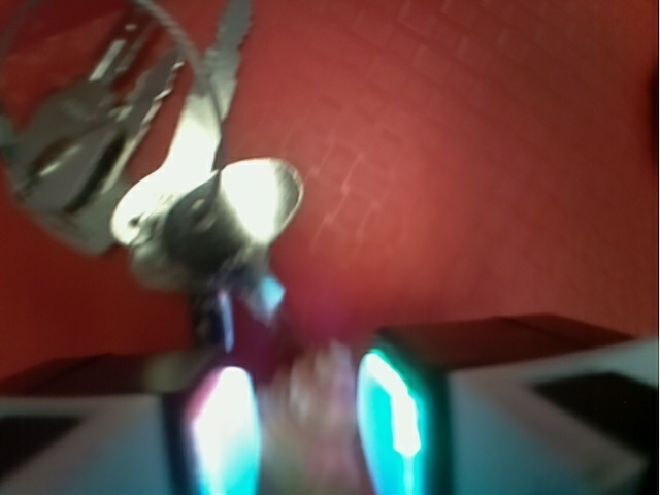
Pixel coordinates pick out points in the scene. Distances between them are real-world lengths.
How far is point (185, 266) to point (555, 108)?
9.9 centimetres
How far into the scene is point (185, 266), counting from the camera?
7.3 centimetres
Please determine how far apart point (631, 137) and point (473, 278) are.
6.3 centimetres
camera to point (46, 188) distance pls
6.8 centimetres
